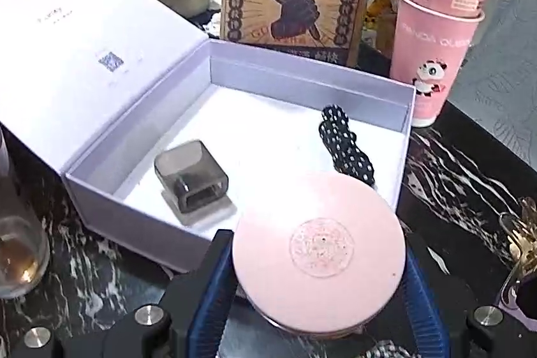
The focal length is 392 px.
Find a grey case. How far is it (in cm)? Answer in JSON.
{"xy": [192, 176], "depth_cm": 27.7}
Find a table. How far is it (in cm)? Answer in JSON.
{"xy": [112, 281], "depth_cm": 23.7}
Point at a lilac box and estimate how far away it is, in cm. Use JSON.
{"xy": [138, 217], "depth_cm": 22.6}
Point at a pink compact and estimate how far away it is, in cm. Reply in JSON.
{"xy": [317, 249], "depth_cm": 10.4}
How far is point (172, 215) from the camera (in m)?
0.285
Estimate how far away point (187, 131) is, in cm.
36.1
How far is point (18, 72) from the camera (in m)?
0.248
